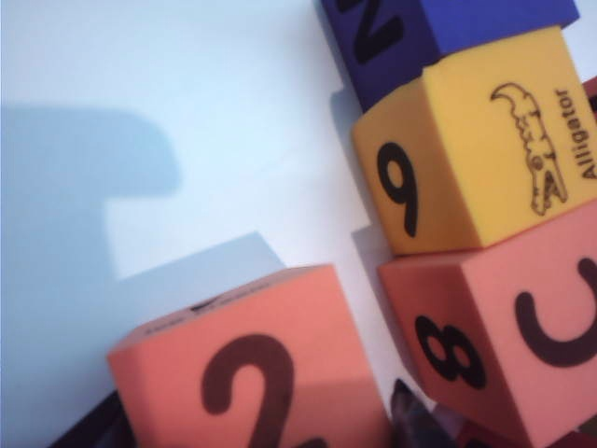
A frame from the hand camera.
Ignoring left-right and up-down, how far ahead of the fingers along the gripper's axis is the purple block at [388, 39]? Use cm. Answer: 7 centimeters
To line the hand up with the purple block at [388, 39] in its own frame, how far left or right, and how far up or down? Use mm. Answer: right 33 millimeters, up 66 millimeters
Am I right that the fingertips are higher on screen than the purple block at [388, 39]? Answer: no
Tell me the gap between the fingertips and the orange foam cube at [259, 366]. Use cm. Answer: 1 centimeter
